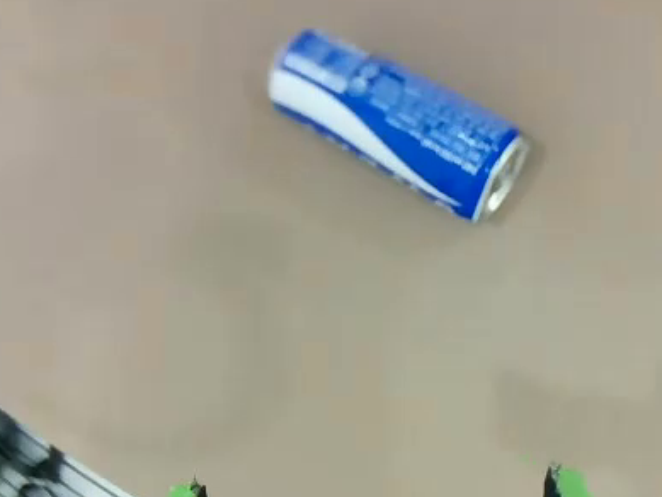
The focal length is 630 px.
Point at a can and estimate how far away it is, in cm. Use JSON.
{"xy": [436, 142], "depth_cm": 28.6}
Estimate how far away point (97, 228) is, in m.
0.431
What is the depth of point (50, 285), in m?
0.455
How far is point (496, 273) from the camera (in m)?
0.332
